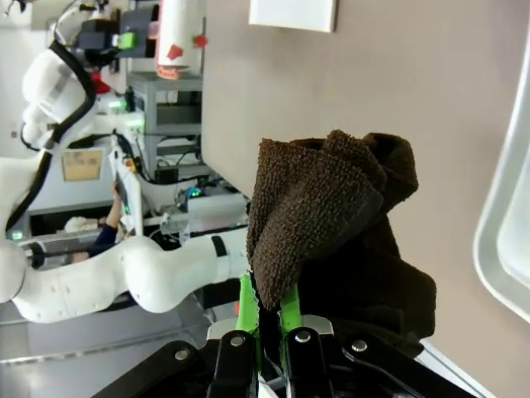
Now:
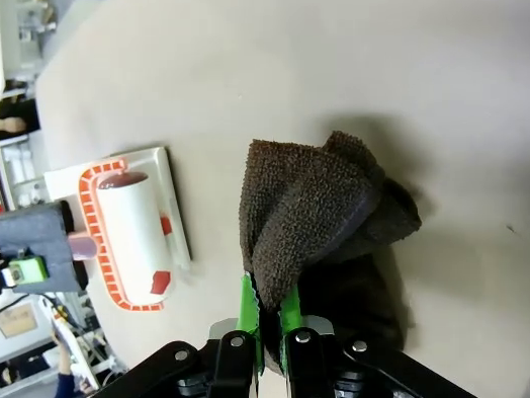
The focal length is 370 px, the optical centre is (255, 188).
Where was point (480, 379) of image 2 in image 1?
[499, 79]
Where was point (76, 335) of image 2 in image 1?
[141, 186]
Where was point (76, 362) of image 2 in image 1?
[129, 213]
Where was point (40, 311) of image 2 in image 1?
[108, 163]
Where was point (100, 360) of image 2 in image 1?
[153, 215]
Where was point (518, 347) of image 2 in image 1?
[518, 56]
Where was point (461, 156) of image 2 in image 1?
out of view
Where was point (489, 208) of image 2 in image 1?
out of view
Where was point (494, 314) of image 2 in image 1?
[506, 35]
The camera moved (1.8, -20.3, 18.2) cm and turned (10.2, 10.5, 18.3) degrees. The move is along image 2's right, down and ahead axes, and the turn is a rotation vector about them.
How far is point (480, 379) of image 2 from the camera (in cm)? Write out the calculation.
Same point in image 1: (499, 79)
Lens distortion: too large to triangulate
Estimated depth ≈ 14.9 cm
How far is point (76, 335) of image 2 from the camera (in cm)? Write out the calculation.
Same point in image 1: (141, 186)
Lens distortion: too large to triangulate
Estimated depth ≈ 183.1 cm
